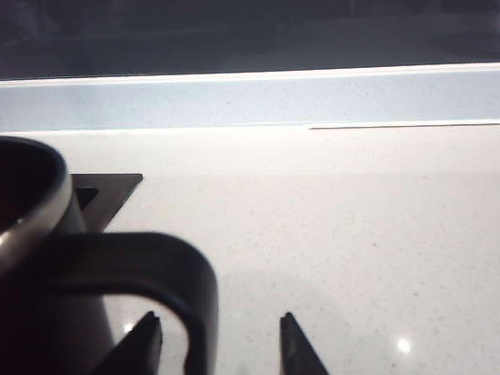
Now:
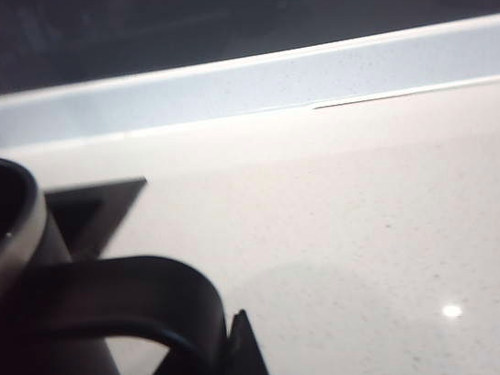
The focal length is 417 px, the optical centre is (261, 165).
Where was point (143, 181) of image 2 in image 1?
[140, 177]
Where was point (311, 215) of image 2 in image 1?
[302, 227]
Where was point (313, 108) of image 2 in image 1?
[310, 129]
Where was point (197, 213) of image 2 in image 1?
[192, 213]
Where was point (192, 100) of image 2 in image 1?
[193, 106]
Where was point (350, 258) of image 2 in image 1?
[337, 270]
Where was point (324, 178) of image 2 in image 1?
[316, 194]
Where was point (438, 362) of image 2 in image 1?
[414, 370]
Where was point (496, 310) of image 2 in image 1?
[468, 329]
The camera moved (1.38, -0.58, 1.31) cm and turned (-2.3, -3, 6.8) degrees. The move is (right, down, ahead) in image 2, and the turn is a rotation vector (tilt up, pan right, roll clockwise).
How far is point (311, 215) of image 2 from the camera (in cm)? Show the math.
Same point in image 1: (302, 227)
Lens distortion: small
Without the rotation = (302, 227) rotated by (2.3, 3, -6.8) degrees = (330, 204)
Shift in x = 330 - 311 = 19 px
Pixels from centre = 330 - 261 = 69 px
Depth = (focal length * move right - pixels from centre * move ahead) / shift = (417 * 1.38 - 69 * 1.31) / 19 = (575.46 - 90.39) / 19 = 485.07 / 19 = 25.5 cm
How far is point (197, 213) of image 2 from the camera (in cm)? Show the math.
Same point in image 1: (192, 213)
Lens distortion: small
Without the rotation = (192, 213) rotated by (2.3, 3, -6.8) degrees = (220, 202)
Shift in x = 220 - 197 = 23 px
Pixels from centre = 220 - 261 = -41 px
Depth = (focal length * move right - pixels from centre * move ahead) / shift = (417 * 1.38 - (-41) * 1.31) / 23 = (575.46 - (-53.71)) / 23 = 629.17 / 23 = 27.4 cm
